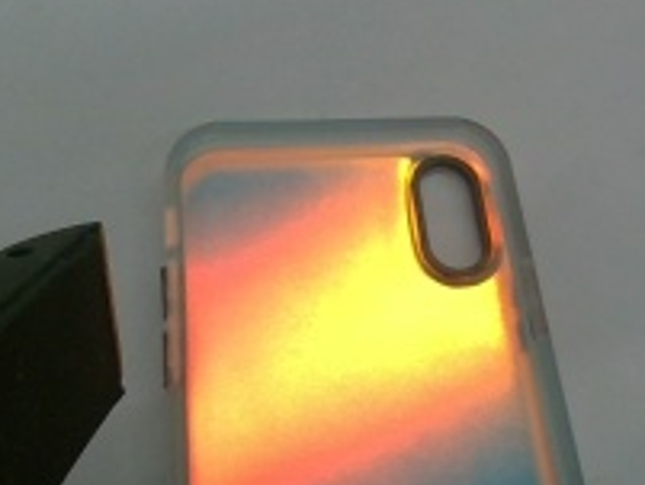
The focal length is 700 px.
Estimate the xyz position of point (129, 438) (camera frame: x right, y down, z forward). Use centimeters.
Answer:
(-3.5, 3.6, 13.1)

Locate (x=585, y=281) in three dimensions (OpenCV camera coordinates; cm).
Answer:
(6.0, 0.9, 15.4)

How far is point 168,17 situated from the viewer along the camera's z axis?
6.81 inches

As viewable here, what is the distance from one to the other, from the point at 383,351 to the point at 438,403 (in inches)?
0.59

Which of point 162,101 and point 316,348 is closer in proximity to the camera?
point 316,348

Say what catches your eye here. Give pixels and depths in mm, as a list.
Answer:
- glossy iridescent phone case [364, 396]: 138 mm

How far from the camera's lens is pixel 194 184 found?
0.506ft

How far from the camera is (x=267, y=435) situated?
5.23 inches

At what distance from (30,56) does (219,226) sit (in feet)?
0.198

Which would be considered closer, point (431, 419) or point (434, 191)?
point (431, 419)

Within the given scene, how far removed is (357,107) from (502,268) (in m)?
0.052

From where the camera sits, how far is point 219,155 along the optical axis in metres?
0.158

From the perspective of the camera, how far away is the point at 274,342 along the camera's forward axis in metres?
0.141

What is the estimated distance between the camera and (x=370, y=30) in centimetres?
17.9

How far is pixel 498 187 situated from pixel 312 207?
45 mm

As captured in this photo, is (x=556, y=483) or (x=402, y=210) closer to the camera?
(x=556, y=483)

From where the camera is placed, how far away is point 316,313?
14.4 cm

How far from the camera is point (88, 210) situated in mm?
149
